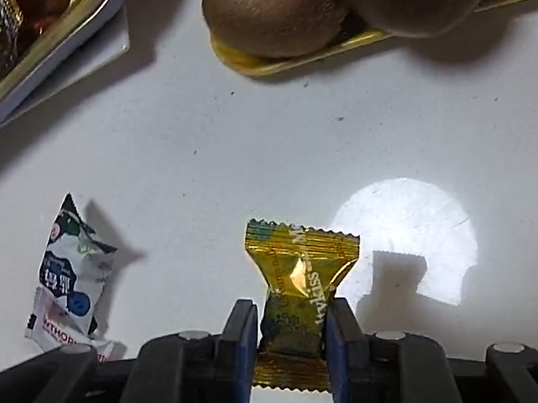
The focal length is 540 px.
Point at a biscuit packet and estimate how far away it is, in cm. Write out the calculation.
Pixel: (305, 265)
Edge pixels: (282, 387), (304, 228)
Span in the image = sqrt((304 - 282)^2 + (387 - 228)^2) = 161 px
Physical span ≈ 4.2 cm
Distance = focal length * physical span / span in the image = 540 * 4.2 / 161 = 14.1 cm
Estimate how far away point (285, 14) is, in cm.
21.1
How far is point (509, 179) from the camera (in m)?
0.207
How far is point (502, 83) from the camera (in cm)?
21.5
